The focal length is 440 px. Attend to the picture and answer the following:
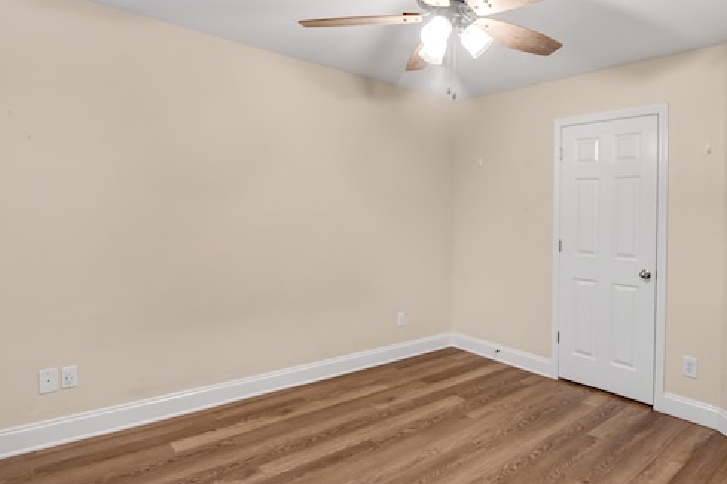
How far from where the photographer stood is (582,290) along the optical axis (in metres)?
3.48

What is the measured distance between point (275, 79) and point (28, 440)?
8.70 feet

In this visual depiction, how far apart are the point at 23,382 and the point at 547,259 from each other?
3.65 m

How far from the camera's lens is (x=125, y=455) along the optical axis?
2.59 meters

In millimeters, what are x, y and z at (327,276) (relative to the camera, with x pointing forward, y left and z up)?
(3692, 281, -279)

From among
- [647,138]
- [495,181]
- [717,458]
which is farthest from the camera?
[495,181]

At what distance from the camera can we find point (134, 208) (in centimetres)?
282

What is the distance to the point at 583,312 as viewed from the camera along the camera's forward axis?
11.4 feet

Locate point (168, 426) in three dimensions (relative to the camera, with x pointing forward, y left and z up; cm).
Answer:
(291, 119, -113)

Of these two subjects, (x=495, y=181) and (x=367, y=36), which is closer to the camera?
(x=367, y=36)

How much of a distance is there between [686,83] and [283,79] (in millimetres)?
2906

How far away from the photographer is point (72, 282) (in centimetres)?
267

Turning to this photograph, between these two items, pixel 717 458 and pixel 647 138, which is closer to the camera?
pixel 717 458

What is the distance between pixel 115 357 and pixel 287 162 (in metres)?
1.69

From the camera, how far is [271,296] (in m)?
3.41

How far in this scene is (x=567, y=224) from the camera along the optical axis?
3.55m

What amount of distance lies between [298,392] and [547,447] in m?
1.78

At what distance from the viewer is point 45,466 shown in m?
2.47

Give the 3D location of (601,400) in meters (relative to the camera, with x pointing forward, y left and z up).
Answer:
(3.22, -1.78, -1.17)

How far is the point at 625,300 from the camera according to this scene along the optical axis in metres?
3.22

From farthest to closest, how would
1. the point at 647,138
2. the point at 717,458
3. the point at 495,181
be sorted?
the point at 495,181 > the point at 647,138 > the point at 717,458

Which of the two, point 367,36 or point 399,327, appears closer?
point 367,36

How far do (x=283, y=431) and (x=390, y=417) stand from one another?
689mm
